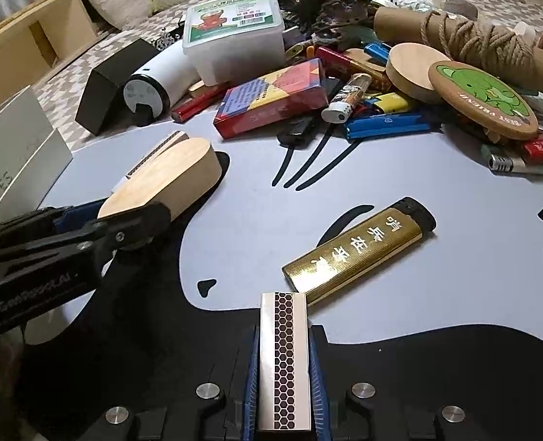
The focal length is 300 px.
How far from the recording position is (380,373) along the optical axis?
0.338 ft

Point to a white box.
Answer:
(14, 158)

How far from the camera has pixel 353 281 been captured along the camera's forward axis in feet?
0.439

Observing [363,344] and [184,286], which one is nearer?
[363,344]

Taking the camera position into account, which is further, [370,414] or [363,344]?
[363,344]

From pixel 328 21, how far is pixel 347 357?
0.318m

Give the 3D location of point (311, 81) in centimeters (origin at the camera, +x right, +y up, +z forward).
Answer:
(2.8, 10.2, 20.0)

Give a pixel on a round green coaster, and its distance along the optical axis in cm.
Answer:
[481,97], 16.2 cm

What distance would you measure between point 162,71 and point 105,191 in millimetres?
143

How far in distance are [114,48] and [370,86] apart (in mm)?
813

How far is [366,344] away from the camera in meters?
0.113

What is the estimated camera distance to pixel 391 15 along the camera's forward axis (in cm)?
23.0

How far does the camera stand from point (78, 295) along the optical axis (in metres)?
0.098

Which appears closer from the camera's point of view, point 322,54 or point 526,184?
point 526,184

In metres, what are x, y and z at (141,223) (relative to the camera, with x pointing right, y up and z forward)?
(-0.070, 0.000, 0.150)

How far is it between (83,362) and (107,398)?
30 mm

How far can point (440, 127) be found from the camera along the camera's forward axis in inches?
7.85

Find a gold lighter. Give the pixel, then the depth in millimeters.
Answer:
(360, 249), 133 millimeters

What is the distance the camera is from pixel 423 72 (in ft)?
0.659

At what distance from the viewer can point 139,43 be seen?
0.313 metres
